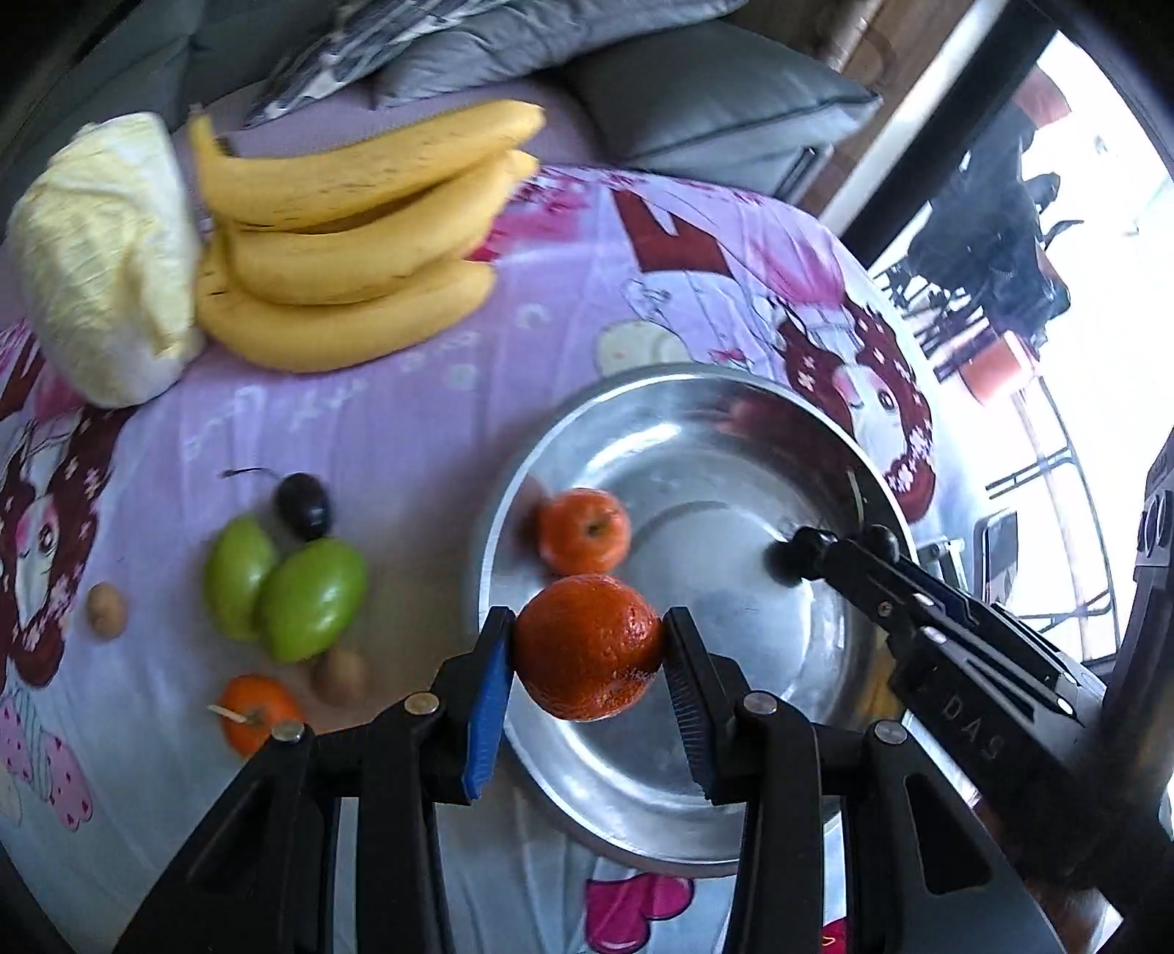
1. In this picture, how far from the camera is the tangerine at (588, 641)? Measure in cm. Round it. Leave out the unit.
10
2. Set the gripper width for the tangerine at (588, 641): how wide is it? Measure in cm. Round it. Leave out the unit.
4
